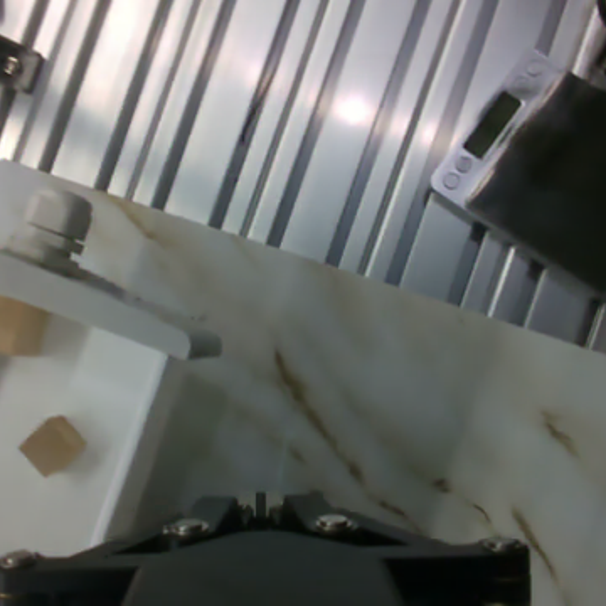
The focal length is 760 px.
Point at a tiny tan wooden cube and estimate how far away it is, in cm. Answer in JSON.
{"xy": [54, 445], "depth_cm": 36.9}
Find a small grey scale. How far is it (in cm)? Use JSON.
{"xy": [563, 174], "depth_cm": 46.1}
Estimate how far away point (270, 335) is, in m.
0.483
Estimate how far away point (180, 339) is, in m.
0.298
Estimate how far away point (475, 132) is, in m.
0.470
